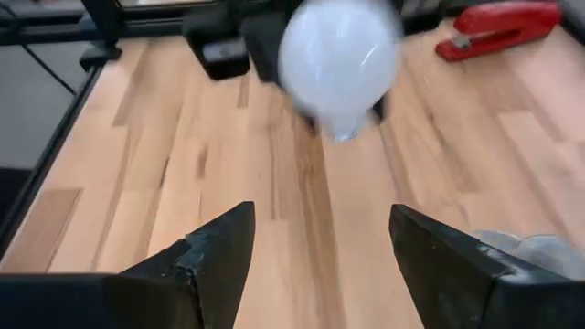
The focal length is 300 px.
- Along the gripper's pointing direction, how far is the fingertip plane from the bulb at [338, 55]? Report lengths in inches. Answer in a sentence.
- The fingertips would draw even with the bulb at [338, 55] after a forward move of 1.5 in.
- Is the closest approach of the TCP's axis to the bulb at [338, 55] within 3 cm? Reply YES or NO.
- NO
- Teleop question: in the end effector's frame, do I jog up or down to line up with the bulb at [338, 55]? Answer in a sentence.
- For pointing at the bulb at [338, 55], the required vertical shift in the gripper's own frame is up.
